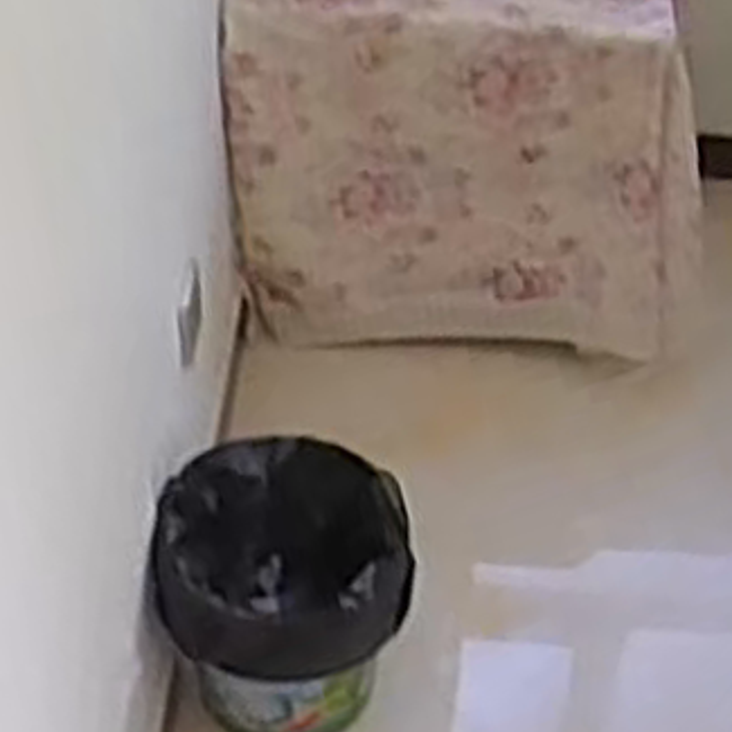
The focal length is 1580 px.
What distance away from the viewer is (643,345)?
207.4cm

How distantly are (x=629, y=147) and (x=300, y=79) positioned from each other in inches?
15.58

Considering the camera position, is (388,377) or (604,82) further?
(388,377)

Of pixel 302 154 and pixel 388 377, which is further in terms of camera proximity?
pixel 388 377

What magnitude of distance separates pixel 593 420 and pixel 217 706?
73.7 cm

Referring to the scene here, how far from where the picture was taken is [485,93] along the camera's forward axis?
188.1 cm

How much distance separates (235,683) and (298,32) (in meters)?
0.748

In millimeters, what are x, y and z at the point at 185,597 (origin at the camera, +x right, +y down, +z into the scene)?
(-177, 230, 1579)

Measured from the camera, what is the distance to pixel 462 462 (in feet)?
7.549

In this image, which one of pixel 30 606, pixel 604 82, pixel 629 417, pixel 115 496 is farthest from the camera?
pixel 629 417

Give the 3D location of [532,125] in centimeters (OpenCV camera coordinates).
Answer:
(20.1, -28.9, 191.2)

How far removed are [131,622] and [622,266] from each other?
831mm

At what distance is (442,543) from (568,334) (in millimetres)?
428

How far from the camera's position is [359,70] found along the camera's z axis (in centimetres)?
188.9

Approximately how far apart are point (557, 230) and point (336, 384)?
1.289 ft

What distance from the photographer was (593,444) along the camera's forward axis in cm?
220.0

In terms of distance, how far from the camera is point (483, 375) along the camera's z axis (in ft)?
7.219

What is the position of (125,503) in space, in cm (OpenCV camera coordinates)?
(-22.7, 13.1, 152.8)

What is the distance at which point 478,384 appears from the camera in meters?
2.211

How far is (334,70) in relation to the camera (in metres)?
1.886

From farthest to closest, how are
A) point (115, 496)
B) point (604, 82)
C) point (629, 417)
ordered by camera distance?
1. point (629, 417)
2. point (604, 82)
3. point (115, 496)

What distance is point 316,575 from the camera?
1.656 meters

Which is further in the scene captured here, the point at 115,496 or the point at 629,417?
the point at 629,417
